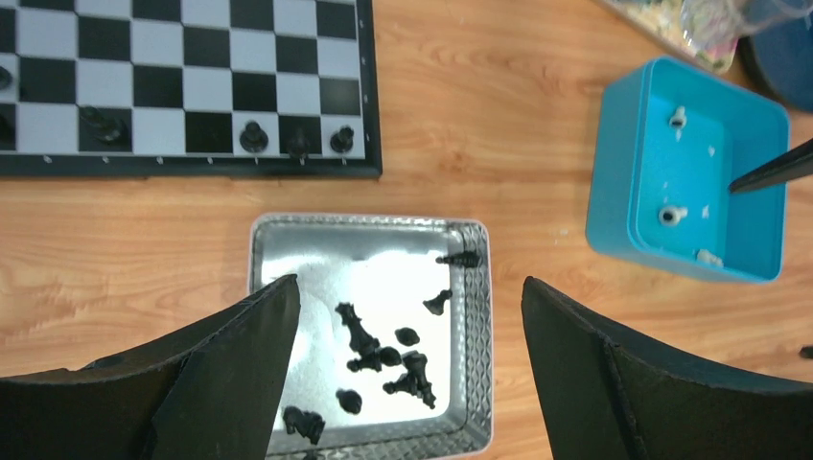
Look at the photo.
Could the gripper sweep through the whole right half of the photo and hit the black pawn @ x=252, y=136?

No.

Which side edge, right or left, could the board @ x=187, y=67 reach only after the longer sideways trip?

Right.

